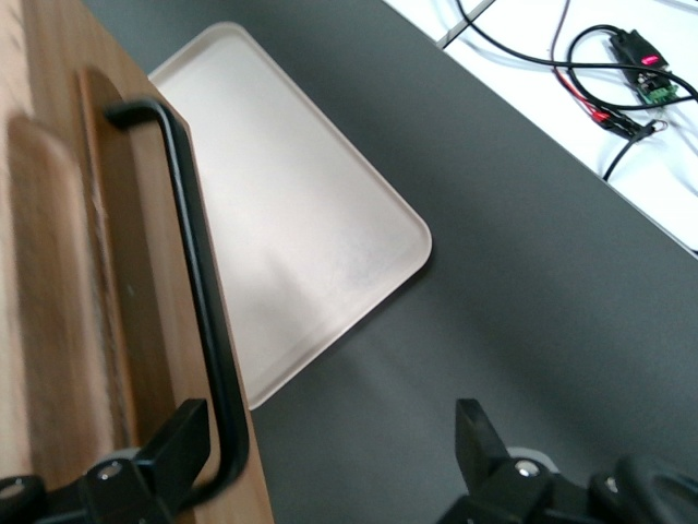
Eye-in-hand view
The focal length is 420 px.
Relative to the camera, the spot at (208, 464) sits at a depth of 142mm.
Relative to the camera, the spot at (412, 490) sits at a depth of 379mm.
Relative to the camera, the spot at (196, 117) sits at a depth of 487mm.
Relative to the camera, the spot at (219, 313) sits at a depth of 160mm.
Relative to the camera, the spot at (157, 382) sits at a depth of 163mm.
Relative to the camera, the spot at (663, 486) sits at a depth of 87mm.
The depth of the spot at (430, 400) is 393mm.
